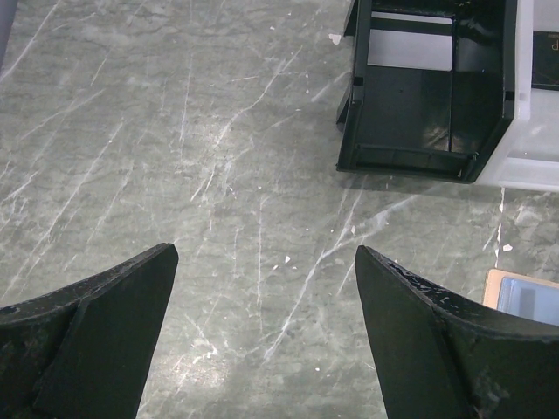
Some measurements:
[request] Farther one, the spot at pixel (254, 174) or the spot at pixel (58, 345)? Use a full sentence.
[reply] Out of the spot at pixel (254, 174) and the spot at pixel (58, 345), the one further from the camera is the spot at pixel (254, 174).
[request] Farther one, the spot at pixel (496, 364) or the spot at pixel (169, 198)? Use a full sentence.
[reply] Out of the spot at pixel (496, 364) and the spot at pixel (169, 198), the one further from the camera is the spot at pixel (169, 198).
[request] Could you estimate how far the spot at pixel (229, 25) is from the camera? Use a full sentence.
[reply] Judging by eye, the spot at pixel (229, 25) is 33.9cm from the camera.
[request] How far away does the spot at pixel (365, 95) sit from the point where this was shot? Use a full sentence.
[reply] The distance from the camera to the spot at pixel (365, 95) is 32.6cm.
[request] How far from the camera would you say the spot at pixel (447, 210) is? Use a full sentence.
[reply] From where the picture was taken, the spot at pixel (447, 210) is about 32.0cm away.
